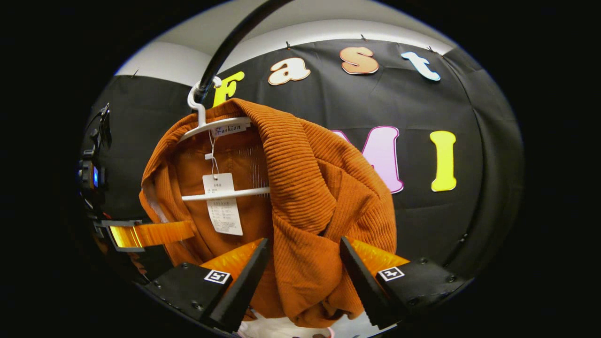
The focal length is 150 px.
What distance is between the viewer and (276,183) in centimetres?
11.6

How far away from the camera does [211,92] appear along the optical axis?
2.495ft

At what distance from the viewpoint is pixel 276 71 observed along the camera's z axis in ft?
2.013

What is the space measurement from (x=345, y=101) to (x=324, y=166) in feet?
1.712

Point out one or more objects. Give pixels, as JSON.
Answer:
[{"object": "drooping hem", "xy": [310, 300]}]

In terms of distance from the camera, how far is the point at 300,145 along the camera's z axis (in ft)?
0.403

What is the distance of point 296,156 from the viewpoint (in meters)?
0.119

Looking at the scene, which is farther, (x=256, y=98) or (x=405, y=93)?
(x=256, y=98)

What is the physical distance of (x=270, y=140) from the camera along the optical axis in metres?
0.116

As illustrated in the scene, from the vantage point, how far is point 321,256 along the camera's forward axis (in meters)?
0.109

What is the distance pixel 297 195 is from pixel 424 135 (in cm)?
59.3

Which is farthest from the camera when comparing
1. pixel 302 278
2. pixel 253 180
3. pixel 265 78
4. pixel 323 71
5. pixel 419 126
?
pixel 265 78

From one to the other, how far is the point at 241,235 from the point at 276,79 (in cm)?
76.9

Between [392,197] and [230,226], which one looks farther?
[392,197]

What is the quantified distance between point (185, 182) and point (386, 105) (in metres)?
0.663

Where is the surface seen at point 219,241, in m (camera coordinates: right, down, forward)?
(-0.119, 0.115, 0.174)

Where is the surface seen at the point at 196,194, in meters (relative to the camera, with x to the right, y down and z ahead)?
(-0.147, 0.035, 0.170)

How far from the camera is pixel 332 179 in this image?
12.8 centimetres
